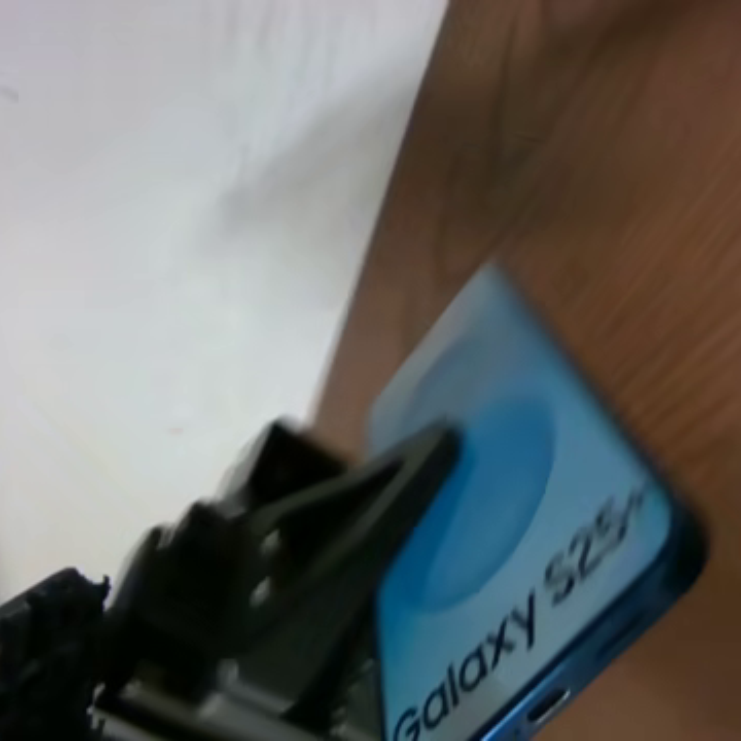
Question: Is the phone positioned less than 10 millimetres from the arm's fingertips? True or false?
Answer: False

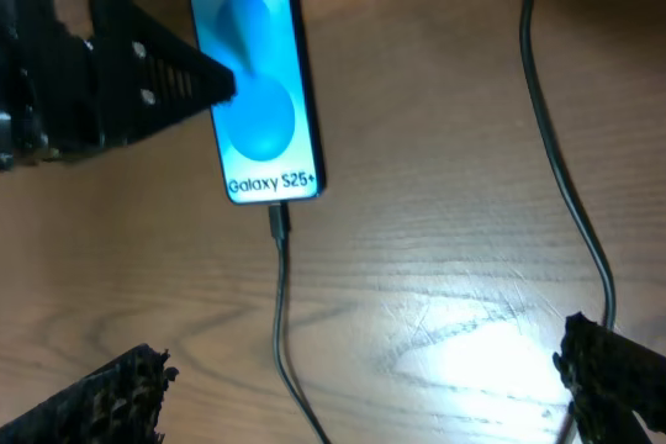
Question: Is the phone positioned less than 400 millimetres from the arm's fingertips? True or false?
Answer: True

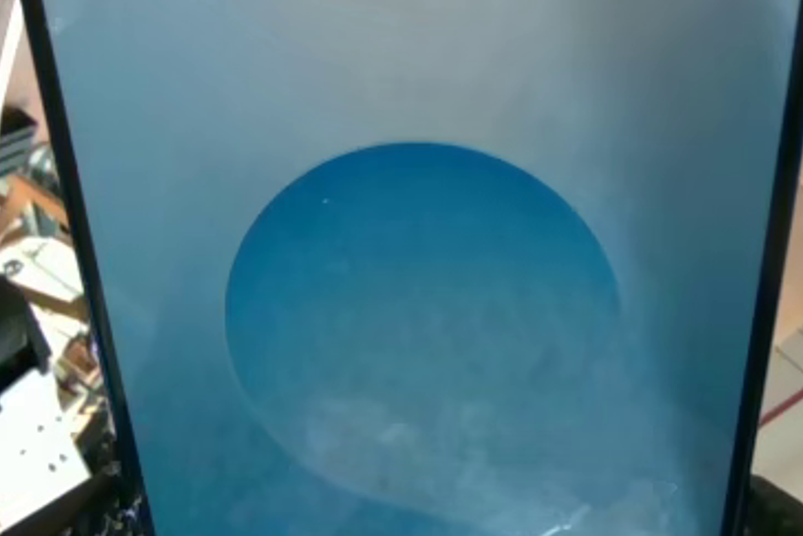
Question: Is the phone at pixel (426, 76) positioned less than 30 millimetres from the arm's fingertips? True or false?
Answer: False

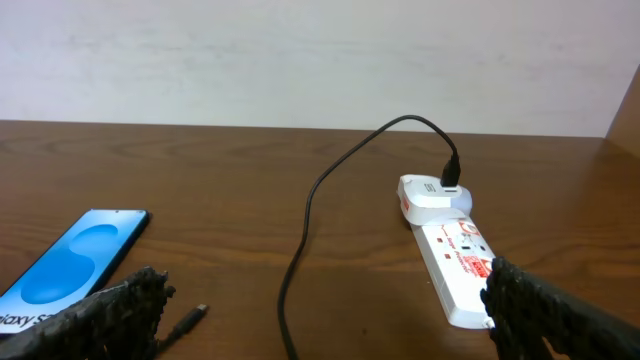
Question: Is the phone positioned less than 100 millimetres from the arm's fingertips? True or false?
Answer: False

